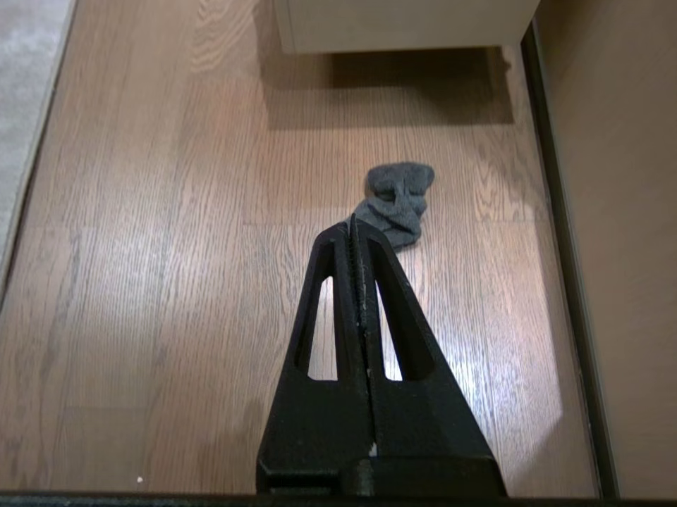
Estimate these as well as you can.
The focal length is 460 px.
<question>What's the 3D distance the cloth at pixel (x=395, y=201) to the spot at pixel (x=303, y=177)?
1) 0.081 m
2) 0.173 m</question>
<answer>2</answer>
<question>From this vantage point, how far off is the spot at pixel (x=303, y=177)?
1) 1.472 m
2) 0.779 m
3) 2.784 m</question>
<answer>2</answer>
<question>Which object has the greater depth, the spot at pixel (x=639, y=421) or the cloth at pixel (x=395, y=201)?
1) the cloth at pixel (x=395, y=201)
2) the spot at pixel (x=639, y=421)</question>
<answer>1</answer>
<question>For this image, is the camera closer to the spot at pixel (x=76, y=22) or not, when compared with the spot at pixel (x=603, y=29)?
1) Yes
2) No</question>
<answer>2</answer>
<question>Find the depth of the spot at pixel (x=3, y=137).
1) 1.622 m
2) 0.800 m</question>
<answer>2</answer>
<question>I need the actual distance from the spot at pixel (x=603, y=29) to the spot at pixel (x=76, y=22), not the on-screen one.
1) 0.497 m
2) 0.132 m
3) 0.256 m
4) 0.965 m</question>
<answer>4</answer>
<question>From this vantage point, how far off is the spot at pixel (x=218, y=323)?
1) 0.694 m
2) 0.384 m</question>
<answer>1</answer>
